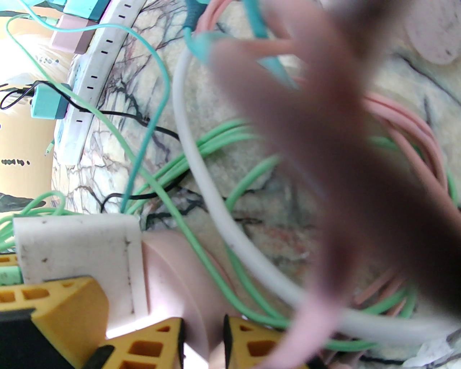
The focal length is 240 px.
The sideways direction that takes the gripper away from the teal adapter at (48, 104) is right.
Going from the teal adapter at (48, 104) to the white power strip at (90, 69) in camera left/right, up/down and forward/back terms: 2.4 inches to the right, 1.0 inches up and 0.5 inches back.
